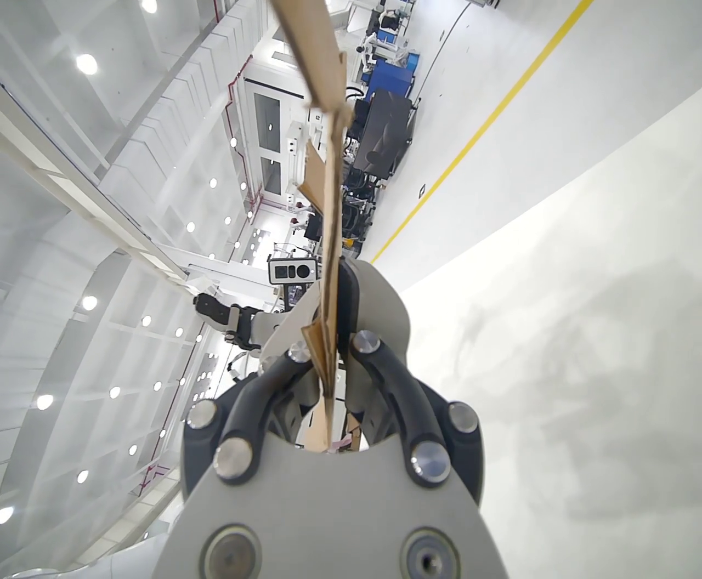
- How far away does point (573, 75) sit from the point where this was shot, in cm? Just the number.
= 100
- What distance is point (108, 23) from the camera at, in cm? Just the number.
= 295
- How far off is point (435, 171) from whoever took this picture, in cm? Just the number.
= 233
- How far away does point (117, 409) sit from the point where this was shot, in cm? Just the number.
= 483
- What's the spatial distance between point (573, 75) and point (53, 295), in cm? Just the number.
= 543
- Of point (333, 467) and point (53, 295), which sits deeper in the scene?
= point (53, 295)
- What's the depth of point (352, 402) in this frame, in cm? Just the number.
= 9
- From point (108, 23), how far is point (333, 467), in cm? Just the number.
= 533
